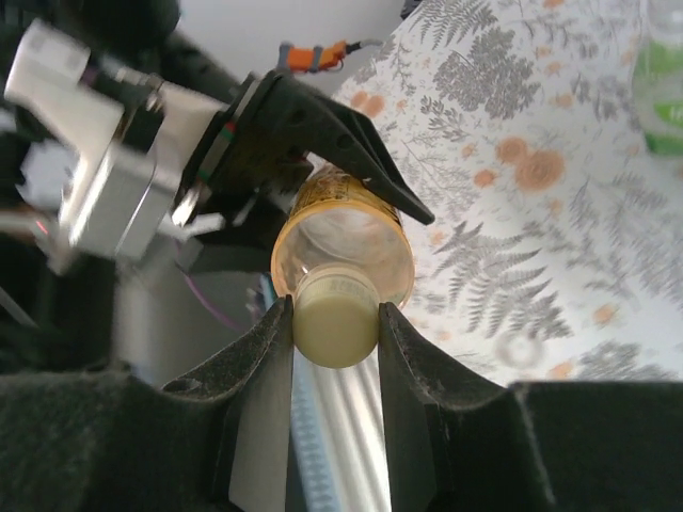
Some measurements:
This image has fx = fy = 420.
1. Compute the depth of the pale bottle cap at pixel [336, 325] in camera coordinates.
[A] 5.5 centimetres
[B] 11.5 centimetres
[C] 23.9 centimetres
B
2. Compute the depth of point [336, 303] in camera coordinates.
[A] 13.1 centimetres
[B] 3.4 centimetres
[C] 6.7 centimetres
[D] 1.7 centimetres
A
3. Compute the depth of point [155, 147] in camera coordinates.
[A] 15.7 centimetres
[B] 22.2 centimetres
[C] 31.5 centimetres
A
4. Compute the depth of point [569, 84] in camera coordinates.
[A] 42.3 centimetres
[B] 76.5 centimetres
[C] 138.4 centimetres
A
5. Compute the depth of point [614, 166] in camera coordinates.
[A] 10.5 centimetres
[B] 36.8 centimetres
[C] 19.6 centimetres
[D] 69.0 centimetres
B
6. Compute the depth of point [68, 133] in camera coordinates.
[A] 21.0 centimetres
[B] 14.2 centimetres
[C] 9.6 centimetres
B
